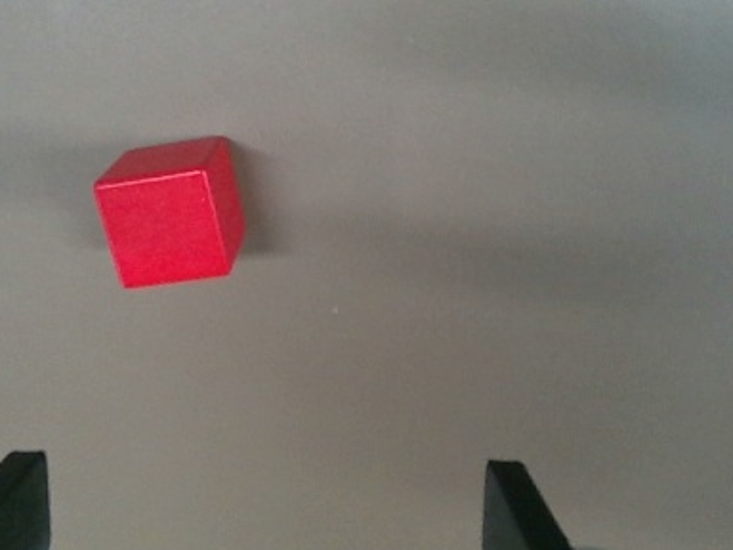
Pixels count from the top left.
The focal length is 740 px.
Tell which is farther away: point (159, 459) or point (20, 69).
Answer:
point (159, 459)
Tell which is farther away: point (241, 105) or point (296, 340).
Answer:
point (296, 340)
depth from camera for point (67, 54)
Answer:
12.6 in
Where along the depth axis is point (460, 41), counting from the camera?
Answer:
12.7 in
What distance is point (289, 270) from the camera at?
Answer:
14.5 in
Let me check the distance from point (241, 105) to point (289, 270).
Answer:
3.3 in
